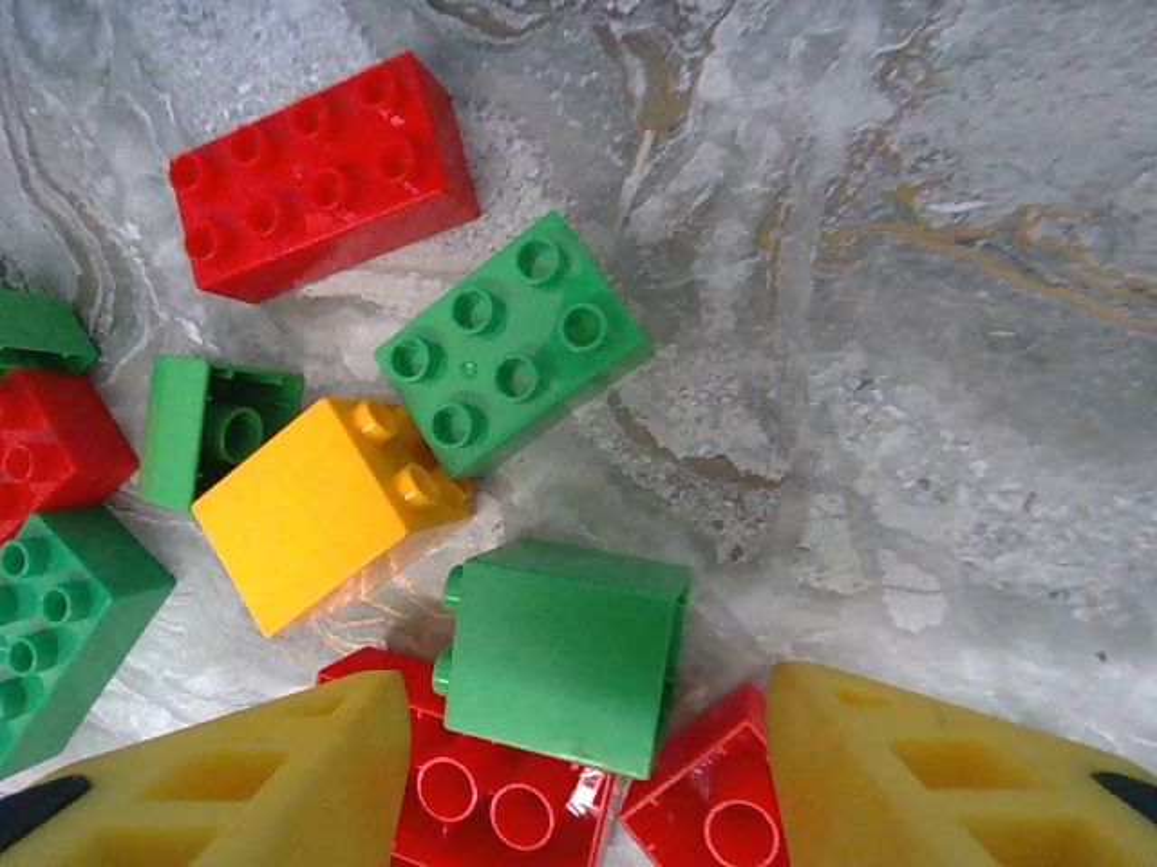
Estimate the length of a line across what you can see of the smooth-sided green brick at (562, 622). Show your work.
True size ≈ 4.0 cm
Opposite edges: (537, 752), (577, 547)
Size in the image = √((577 - 537)² + (752 - 547)²) = 209 px
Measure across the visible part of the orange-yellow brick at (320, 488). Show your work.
True size ≈ 3.1 cm
Opposite edges: (284, 430), (369, 566)
Size in the image = √((369 - 284)² + (566 - 430)²) = 160 px
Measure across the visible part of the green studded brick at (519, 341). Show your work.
True size ≈ 4.7 cm
Opposite edges: (413, 417), (606, 280)
Size in the image = √((606 - 413)² + (417 - 280)²) = 237 px
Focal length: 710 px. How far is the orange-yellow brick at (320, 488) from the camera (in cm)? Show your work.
Depth = focal length × true size / size in the image = 710 × 3.1 / 160 = 13.8 cm
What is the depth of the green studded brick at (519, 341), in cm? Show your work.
Depth = focal length × true size / size in the image = 710 × 4.7 / 237 = 14.1 cm
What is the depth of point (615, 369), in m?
0.14
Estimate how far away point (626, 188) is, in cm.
15.2
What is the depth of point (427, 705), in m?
0.15
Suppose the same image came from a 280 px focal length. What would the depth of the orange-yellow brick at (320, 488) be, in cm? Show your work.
Depth = focal length × true size / size in the image = 280 × 3.1 / 160 = 5.4 cm
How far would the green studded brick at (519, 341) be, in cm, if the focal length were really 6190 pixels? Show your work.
Depth = focal length × true size / size in the image = 6190 × 4.7 / 237 = 122.8 cm
